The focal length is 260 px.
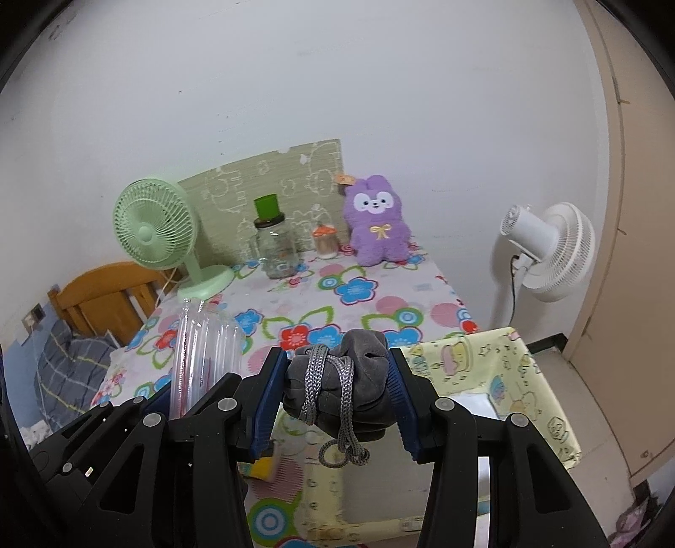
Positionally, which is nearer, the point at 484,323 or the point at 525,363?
the point at 525,363

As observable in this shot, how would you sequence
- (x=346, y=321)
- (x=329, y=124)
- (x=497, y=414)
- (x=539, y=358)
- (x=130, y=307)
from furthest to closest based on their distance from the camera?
(x=539, y=358)
(x=130, y=307)
(x=329, y=124)
(x=346, y=321)
(x=497, y=414)

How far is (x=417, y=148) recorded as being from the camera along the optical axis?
56.6 centimetres

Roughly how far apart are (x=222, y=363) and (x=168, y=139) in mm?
709

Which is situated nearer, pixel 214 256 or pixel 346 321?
pixel 346 321

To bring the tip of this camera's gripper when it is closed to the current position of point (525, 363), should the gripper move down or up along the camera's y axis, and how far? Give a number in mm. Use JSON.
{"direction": "down", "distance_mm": 28}

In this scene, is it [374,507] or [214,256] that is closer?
[374,507]

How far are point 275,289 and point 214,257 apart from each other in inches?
11.61

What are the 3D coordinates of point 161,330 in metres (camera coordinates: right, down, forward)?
(-0.396, 0.094, 0.491)

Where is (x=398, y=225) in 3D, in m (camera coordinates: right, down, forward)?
(0.137, -0.139, 0.548)

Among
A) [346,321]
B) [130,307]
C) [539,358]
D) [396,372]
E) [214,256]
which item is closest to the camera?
[396,372]

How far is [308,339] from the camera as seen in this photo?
1.308 ft

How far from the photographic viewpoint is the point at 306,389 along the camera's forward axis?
0.106 m

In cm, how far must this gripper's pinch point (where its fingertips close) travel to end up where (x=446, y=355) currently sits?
13.7

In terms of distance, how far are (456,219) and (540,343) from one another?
0.889 metres

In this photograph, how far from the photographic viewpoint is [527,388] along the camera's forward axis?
16.5cm

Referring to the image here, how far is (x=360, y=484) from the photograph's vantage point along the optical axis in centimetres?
18.9

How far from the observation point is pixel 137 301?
2.449ft

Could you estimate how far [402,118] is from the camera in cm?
52.5

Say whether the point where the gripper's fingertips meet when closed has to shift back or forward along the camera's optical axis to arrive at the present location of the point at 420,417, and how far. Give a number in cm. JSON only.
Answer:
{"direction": "back", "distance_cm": 5.7}

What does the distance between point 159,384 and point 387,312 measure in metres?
0.413

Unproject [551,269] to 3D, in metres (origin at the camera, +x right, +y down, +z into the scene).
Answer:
(0.541, -0.050, 0.482)

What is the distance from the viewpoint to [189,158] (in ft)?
1.813

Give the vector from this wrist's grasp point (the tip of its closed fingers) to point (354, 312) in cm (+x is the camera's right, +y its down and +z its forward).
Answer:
(3.0, 0.4, 30.8)

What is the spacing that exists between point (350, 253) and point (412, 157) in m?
0.300

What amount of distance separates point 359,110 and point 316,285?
0.435m

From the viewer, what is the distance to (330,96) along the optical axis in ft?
1.627
